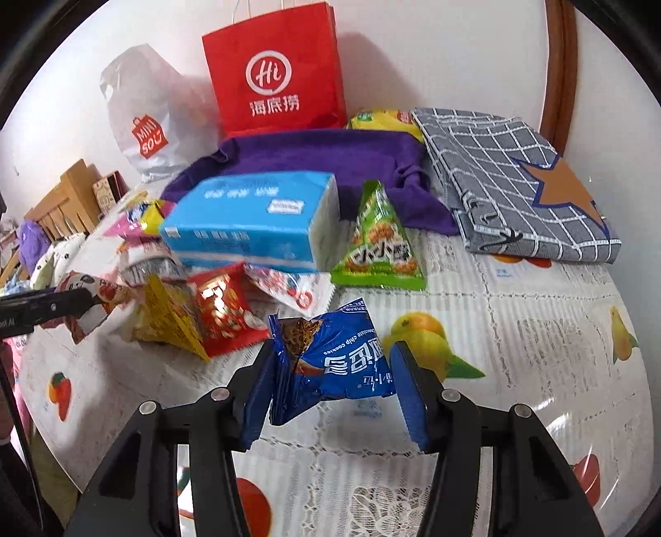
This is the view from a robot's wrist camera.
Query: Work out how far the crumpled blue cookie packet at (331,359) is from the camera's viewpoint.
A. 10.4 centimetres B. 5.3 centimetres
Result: A.
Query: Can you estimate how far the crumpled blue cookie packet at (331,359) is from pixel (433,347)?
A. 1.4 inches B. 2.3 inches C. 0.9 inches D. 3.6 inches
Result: D.
